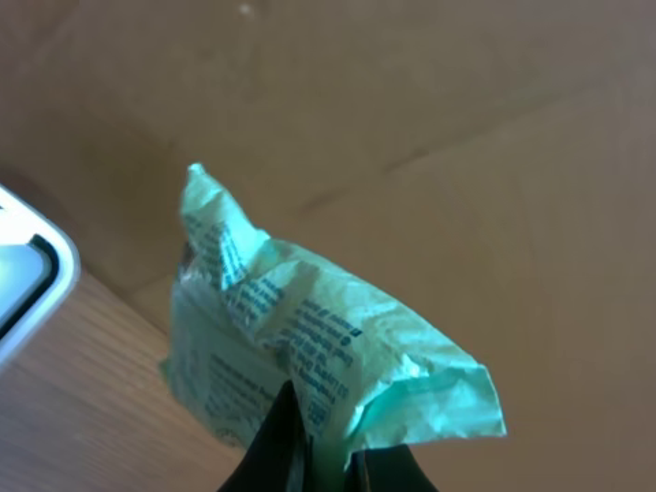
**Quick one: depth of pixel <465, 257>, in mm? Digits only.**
278

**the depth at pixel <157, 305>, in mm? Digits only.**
351

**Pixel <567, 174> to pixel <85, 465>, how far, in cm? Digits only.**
32.8

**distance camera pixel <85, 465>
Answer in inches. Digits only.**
10.9

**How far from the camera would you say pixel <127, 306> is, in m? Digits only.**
0.333

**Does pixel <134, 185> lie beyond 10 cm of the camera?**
Yes.

